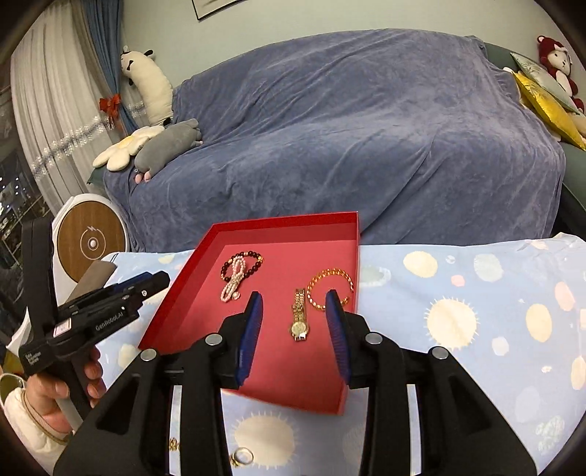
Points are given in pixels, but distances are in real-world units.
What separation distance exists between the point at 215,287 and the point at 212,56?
1.597m

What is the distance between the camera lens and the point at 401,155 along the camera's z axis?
1.910 feet

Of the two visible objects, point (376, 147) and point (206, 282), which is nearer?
point (206, 282)

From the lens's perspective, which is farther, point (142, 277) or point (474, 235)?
point (474, 235)

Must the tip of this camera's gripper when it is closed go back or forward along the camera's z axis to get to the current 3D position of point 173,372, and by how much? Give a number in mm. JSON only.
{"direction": "back", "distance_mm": 71}

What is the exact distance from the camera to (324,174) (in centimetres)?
67.1

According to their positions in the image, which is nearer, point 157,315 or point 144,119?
point 157,315

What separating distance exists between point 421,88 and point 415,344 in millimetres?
1058

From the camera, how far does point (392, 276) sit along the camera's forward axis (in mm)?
259

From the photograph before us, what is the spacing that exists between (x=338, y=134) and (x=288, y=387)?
0.723 meters

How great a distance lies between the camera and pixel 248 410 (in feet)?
0.572

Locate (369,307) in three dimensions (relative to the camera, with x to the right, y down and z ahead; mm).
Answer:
(86, 79, 237)

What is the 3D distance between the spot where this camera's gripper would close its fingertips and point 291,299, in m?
0.148

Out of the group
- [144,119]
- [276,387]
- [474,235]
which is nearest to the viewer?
[276,387]

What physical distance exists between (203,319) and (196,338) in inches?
1.18

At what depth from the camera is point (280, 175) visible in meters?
0.714

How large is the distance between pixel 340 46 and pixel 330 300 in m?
1.231

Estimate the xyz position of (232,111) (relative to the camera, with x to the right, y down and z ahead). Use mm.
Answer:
(-334, -699, 1075)

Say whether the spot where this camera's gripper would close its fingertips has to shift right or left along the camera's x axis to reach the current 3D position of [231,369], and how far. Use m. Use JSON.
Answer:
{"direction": "left", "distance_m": 0.021}

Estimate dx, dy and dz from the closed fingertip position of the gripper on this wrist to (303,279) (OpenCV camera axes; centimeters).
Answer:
(1.3, 1.8, 16.1)

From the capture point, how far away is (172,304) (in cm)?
27.0

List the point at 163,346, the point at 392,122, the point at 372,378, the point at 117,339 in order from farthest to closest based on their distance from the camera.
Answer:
the point at 392,122, the point at 117,339, the point at 163,346, the point at 372,378

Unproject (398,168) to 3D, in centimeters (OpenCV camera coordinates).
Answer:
(31.1, -20.3, 59.5)

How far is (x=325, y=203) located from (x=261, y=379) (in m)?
0.582

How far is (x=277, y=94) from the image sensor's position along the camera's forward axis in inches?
36.26

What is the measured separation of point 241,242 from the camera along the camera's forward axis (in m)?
0.377

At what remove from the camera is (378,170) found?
614 millimetres
